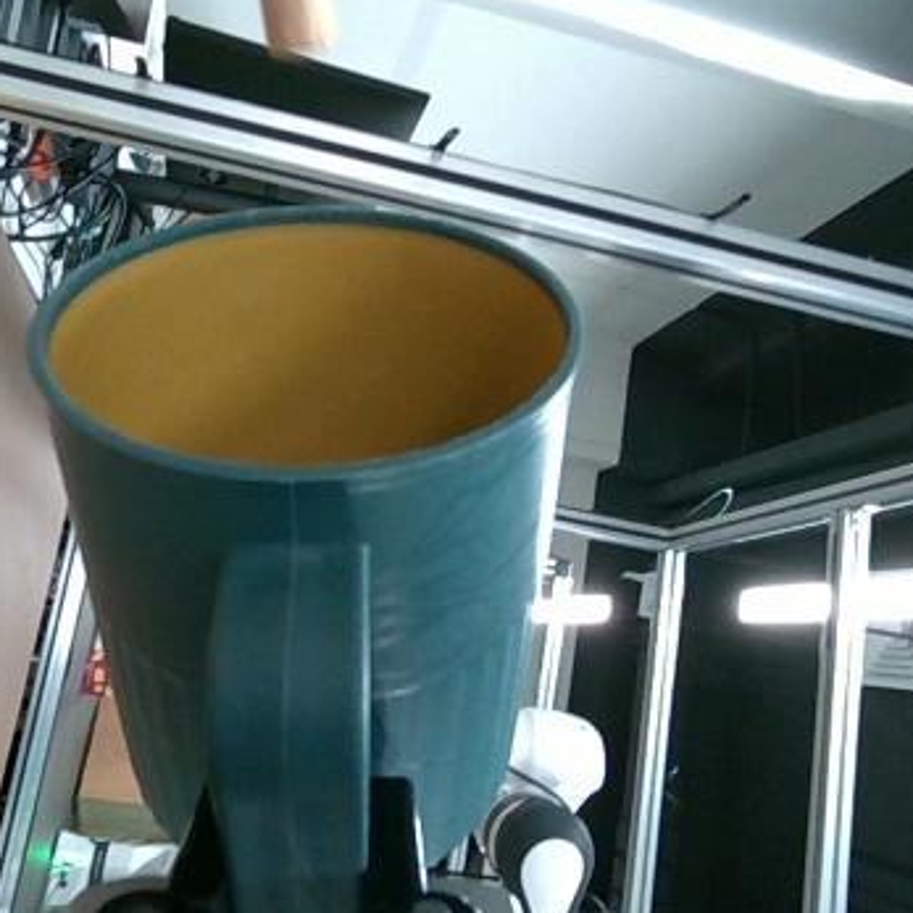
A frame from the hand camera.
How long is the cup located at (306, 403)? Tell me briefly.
Estimated 10.6 cm.
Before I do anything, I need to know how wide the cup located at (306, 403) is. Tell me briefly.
Roughly 6.5 cm.
